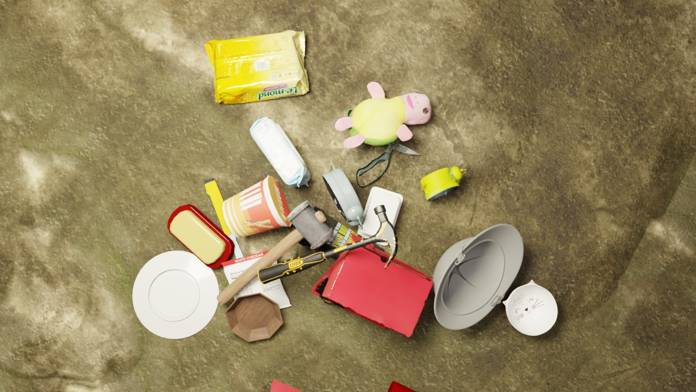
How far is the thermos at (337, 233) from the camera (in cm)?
115.8
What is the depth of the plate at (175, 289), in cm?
119.0
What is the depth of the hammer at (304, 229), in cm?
110.9
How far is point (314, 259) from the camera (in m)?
1.008
